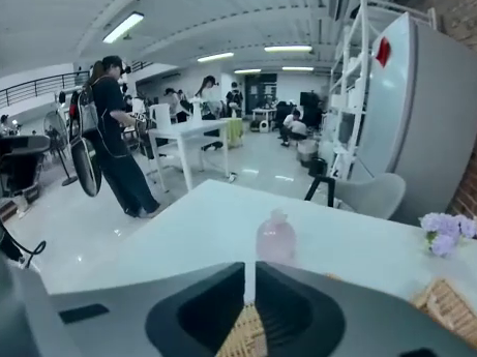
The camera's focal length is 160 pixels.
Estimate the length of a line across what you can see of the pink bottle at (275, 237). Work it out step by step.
True size: about 7.3 cm
Endpoints: (256, 237), (296, 237)
Apparent size = 296 - 256 = 40 px
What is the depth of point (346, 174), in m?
1.191
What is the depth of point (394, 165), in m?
0.601
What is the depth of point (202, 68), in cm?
439.9
